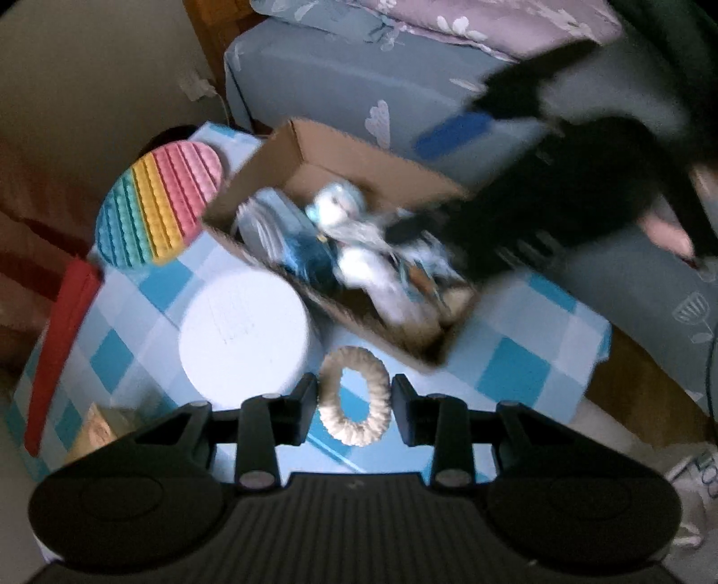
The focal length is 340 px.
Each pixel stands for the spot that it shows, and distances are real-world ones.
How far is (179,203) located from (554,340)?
41.3cm

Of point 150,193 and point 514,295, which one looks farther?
point 150,193

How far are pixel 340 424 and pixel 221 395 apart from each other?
9.9 centimetres

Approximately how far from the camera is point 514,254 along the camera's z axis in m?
0.105

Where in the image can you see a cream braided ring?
(355,395)

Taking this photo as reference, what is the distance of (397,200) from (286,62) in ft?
2.071

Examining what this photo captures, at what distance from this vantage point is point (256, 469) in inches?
2.45

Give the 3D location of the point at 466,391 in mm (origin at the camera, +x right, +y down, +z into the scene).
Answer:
(88, 74, 252)

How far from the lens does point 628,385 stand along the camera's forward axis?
680 millimetres

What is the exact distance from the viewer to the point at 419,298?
234mm

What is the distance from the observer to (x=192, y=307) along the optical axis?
0.219 meters

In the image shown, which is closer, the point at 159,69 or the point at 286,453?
the point at 286,453

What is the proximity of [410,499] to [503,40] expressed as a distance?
806 millimetres

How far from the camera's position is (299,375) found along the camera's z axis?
8.23 inches

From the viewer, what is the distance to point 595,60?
89 mm

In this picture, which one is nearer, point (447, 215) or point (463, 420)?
point (463, 420)

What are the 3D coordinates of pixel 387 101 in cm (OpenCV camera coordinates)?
(6.5, -41.0, 60.3)

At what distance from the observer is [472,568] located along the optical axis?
3.5 cm
